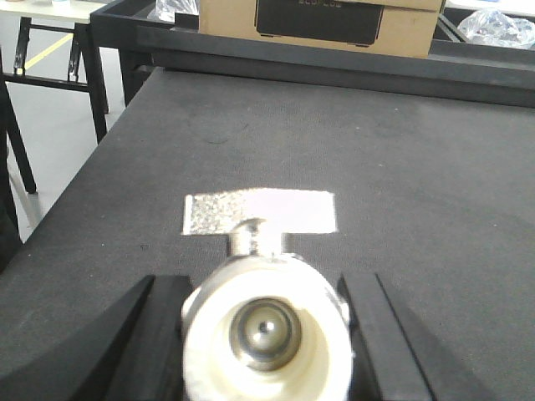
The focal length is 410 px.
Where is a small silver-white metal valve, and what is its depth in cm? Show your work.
Location: (266, 332)
Opposite edges: (191, 294), (337, 294)
Apparent span = 337 − 191 = 146 px
Actual span ≈ 3.4 cm
Depth = focal length × actual span / apparent span = 410 × 3.4 / 146 = 9.5 cm
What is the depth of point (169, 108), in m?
0.748
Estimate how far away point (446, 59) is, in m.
0.958
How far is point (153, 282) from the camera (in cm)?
10.4
